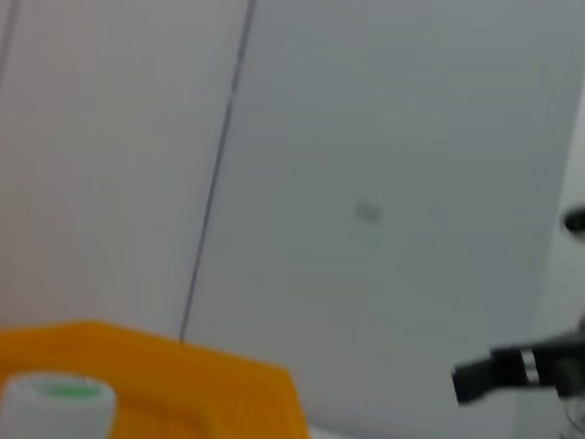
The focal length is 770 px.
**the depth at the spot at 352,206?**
I'd say 880 mm.

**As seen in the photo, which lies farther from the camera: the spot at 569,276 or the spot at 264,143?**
The spot at 569,276 is farther.

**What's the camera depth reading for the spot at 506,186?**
About 834 mm.

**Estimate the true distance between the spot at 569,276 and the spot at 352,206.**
I'd say 1601 mm.

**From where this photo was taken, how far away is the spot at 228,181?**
Roughly 925 mm.

